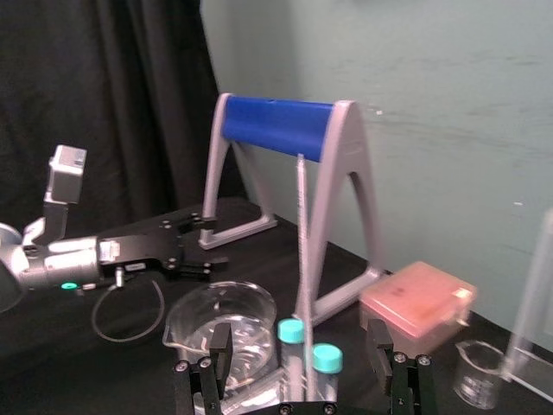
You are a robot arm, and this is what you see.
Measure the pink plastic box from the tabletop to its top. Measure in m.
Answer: 0.055 m.
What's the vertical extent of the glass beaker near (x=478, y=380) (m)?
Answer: 0.050 m.
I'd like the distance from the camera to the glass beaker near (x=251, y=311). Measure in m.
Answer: 0.344 m.
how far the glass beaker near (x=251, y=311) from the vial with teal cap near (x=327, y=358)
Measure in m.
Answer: 0.123 m.
